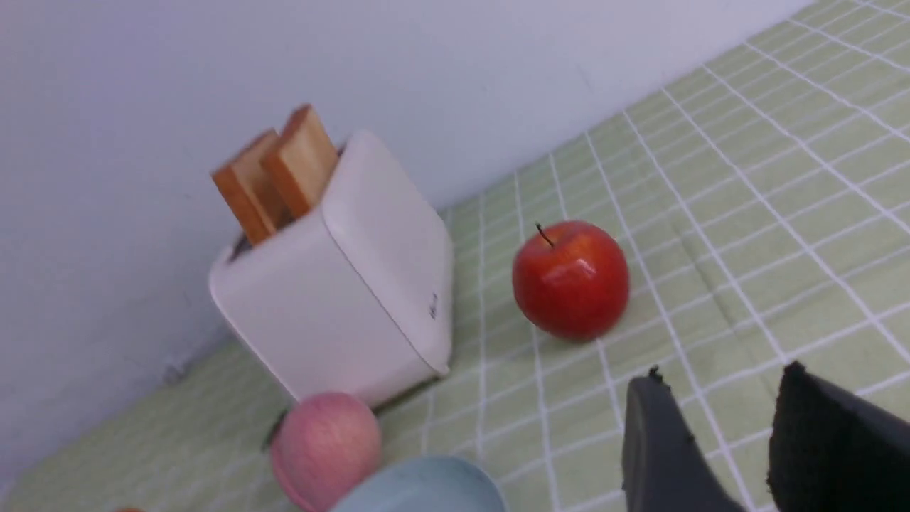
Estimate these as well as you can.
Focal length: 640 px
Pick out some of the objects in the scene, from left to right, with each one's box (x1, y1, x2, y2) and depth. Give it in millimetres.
white toaster: [209, 132, 454, 407], 460 mm
bread slice: [212, 129, 291, 246], 474 mm
bread slice: [262, 105, 338, 218], 489 mm
pink peach: [271, 393, 381, 512], 435 mm
red apple: [513, 220, 630, 342], 410 mm

